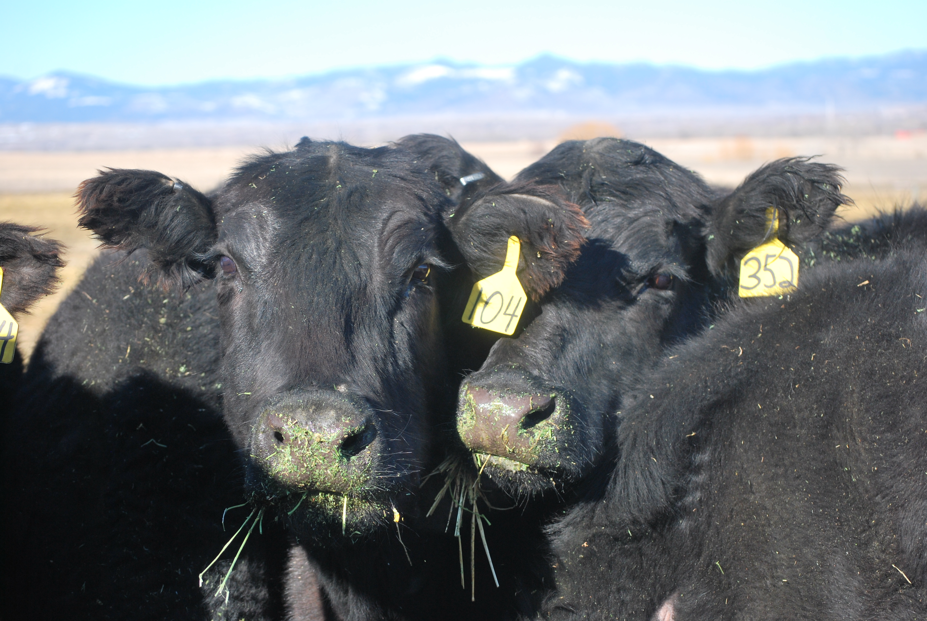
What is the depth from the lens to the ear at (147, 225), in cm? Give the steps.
Edge pixels: (78, 186), (212, 270)
Real size across the view ≈ 18.8 cm
Size in the image = √((212 - 78)² + (270 - 186)²) = 158 px
Focal length ≈ 2400 px
Distance = focal length · real size / size in the image = 2400 · 18.8 / 158 = 285.6 cm
